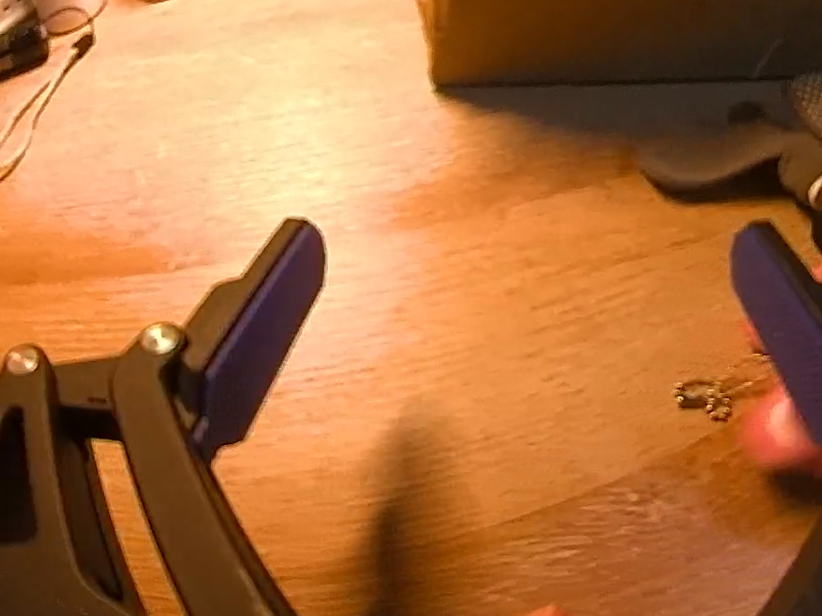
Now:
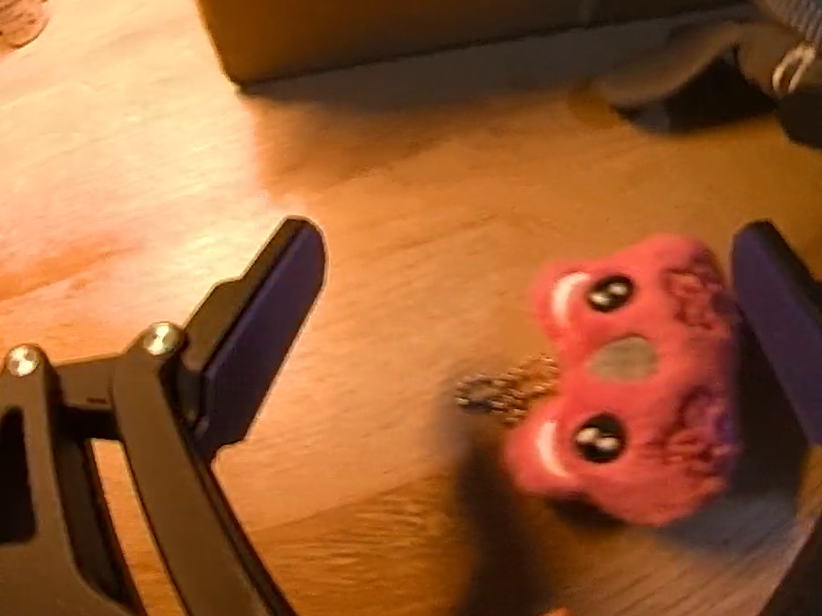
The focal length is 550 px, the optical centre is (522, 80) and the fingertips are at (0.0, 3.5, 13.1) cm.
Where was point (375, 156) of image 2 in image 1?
[587, 173]
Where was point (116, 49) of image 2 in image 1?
[281, 26]
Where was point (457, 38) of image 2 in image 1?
[653, 74]
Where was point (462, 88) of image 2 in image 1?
[657, 120]
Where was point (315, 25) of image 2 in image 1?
[526, 40]
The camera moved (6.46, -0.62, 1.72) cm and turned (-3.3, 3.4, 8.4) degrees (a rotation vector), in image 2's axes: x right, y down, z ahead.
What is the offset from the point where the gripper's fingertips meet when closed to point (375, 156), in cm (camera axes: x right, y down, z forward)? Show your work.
Same point in image 1: (587, 173)
Lens distortion: small
Without the rotation = (587, 173) rotated by (3.3, -3.4, -8.4) degrees = (564, 132)
Disparity in x = 564 − 375 = 189 px
Pixels from centre = 564 − 522 = 42 px
Depth = (focal length × move right − pixels from centre × move ahead) / disparity = (550 × 6.46 − 42 × 1.72) / 189 = (3553 − 72.24) / 189 = 3480.76 / 189 = 18.4 cm
Right of the camera ≈ -5.1 cm
Down from the camera ≈ 2.6 cm
From the fingertips = (right, down, depth) − fingertips = (-5.1, 2.6, 18.4) − (0.0, 3.5, 13.1) = (-5.1, -0.9, 5.3) cm
Would closing now pinch that exact spot? no
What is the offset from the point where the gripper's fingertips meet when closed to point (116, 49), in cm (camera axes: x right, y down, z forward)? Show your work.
Same point in image 1: (281, 26)
Lens distortion: too large to triangulate
Depth ≈ 20.7 cm
Right of the camera ≈ -19.2 cm
Down from the camera ≈ -1.4 cm
From the fingertips = (right, down, depth) − fingertips = (-19.2, -1.4, 20.7) − (0.0, 3.5, 13.1) = (-19.2, -4.9, 7.6) cm
Would closing now pinch that exact spot? no
